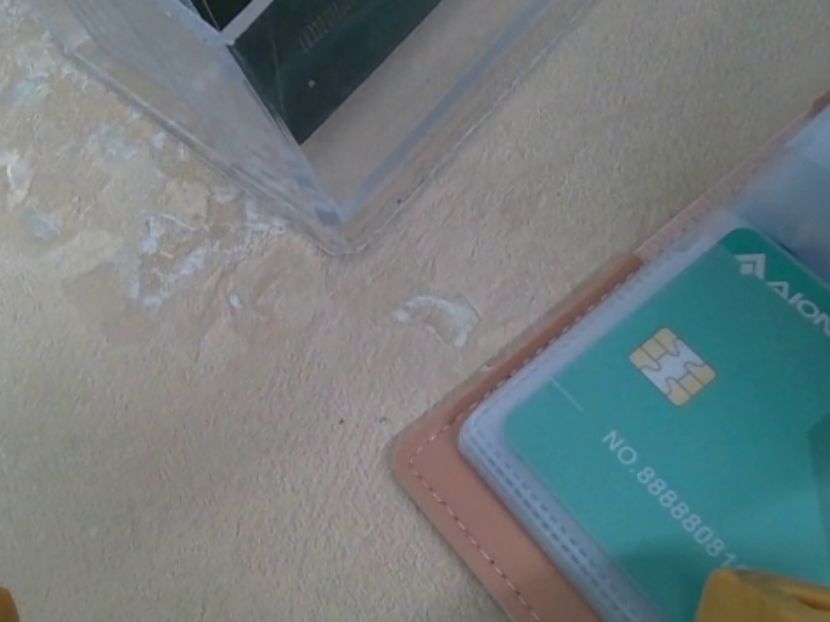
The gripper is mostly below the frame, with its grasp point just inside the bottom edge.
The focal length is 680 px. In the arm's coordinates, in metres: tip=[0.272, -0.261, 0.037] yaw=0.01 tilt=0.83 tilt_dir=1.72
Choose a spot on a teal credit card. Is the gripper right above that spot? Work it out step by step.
Teal credit card: at (712, 453)
Where the gripper would land: (370, 609)
Error right in the image ~ 0.053 m
Error up in the image ~ 0.022 m
Image right, in the arm's axes = (cos(yaw), sin(yaw)) = (cos(0.01), sin(0.01)) = (1.000, 0.010)
Image up, in the arm's axes = (-sin(yaw), cos(yaw)) = (-0.010, 1.000)
Move = error right * image right + error up * image up = 0.053 * (1.000, 0.010) + 0.022 * (-0.010, 1.000) = (0.053, 0.023) m
New position = tip + move = (0.272, -0.261) + (0.053, 0.023) = (0.325, -0.238) m
Distance to move = sqrt(0.053**2 + 0.023**2) = 0.058 m
Lined up (within 0.02 m)? 0.058 >= 0.02, so no
